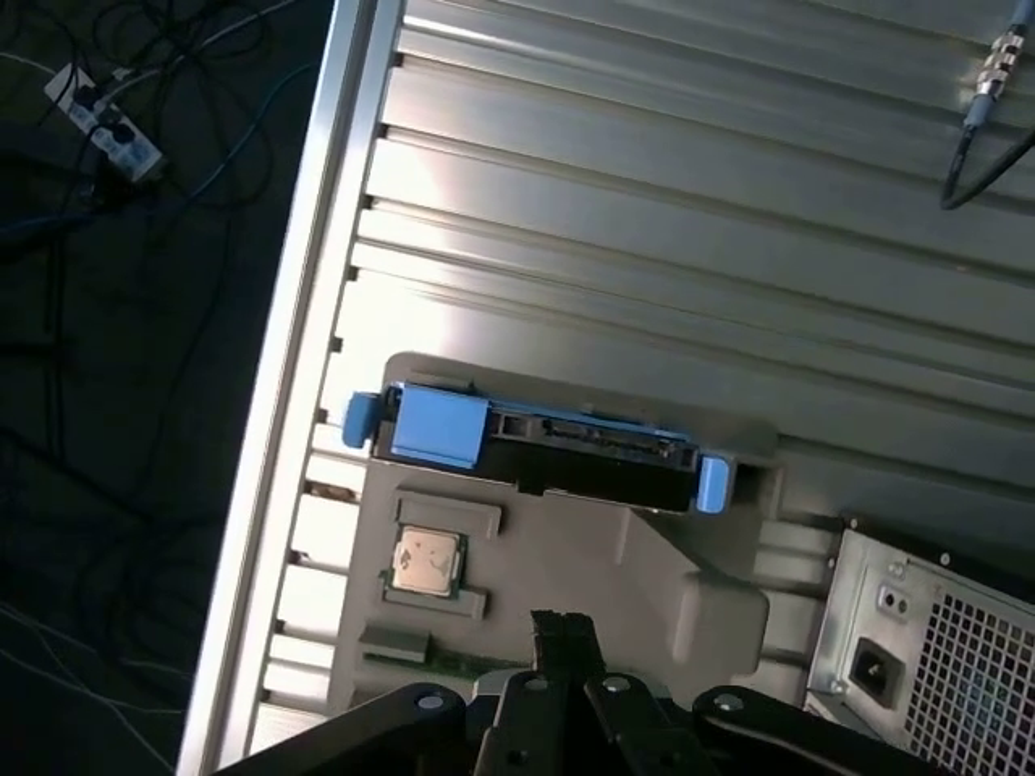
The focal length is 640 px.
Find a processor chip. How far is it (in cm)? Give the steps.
Position in the image: (426, 565)
Endpoints: (393, 556), (460, 567)
Apparent size = sqrt((460 - 393)**2 + (567 - 556)**2) = 68 px
Physical size ~ 3.6 cm
Depth = focal length * physical size / apparent size = 640 * 3.6 / 68 = 33.9 cm
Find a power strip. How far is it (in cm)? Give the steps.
Position in the image: (138, 157)
Endpoints: (92, 139), (120, 111)
Apparent size = sqrt((120 - 92)**2 + (139 - 111)**2) = 40 px
Physical size ~ 7.0 cm
Depth = focal length * physical size / apparent size = 640 * 7.0 / 40 = 112.0 cm
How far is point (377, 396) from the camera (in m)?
0.193
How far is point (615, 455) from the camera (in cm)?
19.8
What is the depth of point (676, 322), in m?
0.351
